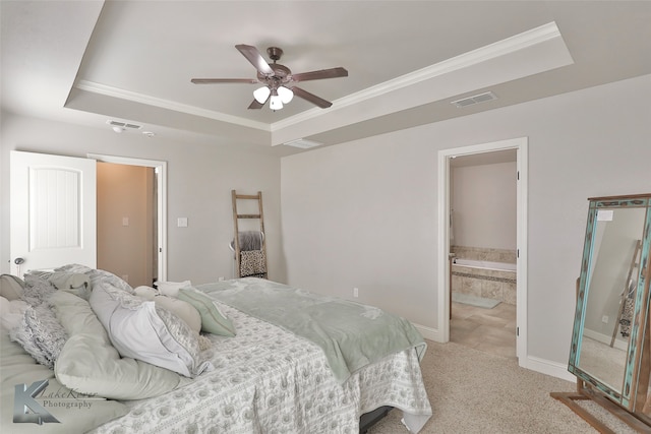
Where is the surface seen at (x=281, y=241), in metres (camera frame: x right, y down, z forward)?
(-0.74, 0.41, 5.48)

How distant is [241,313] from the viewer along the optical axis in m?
2.28

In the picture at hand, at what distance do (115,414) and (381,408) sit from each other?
156 cm

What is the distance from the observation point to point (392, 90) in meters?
3.22

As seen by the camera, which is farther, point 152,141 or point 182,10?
point 152,141

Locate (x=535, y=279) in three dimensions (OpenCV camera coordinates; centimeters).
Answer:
(188, 56, 291)

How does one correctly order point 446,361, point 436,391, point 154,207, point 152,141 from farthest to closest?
point 154,207 > point 152,141 > point 446,361 > point 436,391

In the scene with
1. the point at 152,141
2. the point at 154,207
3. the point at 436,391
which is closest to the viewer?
the point at 436,391

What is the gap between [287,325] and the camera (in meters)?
2.00

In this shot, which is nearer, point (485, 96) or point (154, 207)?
point (485, 96)

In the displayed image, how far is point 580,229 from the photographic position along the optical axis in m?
2.69

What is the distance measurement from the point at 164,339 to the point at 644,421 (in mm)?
2850

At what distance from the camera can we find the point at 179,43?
2.42 metres

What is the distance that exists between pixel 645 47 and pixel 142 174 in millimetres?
6098

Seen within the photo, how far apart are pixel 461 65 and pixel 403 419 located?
8.92ft

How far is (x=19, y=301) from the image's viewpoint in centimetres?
147

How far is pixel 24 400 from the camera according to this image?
982 millimetres

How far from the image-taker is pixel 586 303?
2428 mm

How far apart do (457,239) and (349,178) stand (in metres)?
3.19

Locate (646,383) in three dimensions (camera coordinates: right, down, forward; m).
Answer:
(1.95, 1.01, 1.98)

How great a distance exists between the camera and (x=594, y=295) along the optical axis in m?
2.38

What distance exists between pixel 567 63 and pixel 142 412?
3.07m
